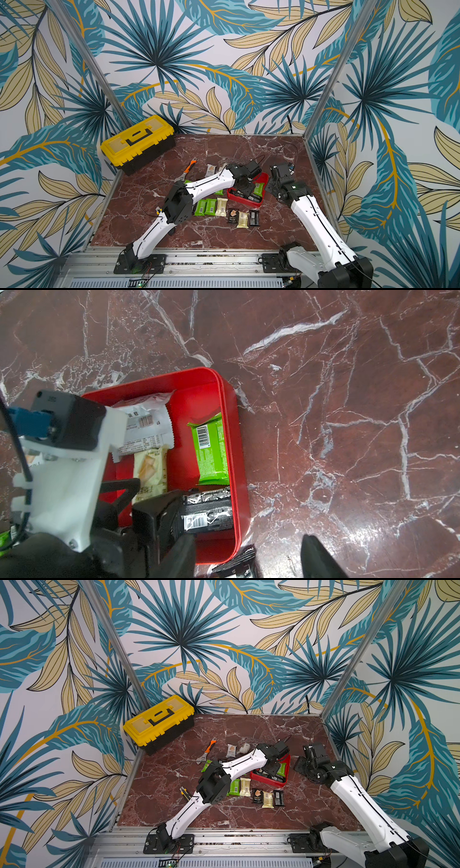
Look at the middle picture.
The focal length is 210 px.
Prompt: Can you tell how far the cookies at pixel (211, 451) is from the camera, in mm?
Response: About 253 mm from the camera.

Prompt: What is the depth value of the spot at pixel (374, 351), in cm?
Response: Looks like 22.1 cm.

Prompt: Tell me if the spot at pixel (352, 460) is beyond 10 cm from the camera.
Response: yes

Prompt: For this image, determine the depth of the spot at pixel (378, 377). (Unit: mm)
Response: It's roughly 219 mm from the lens.

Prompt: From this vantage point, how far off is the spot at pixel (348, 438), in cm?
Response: The camera is 22.5 cm from the spot at pixel (348, 438).

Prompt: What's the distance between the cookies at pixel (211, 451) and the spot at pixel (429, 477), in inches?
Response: 9.4 in or so.

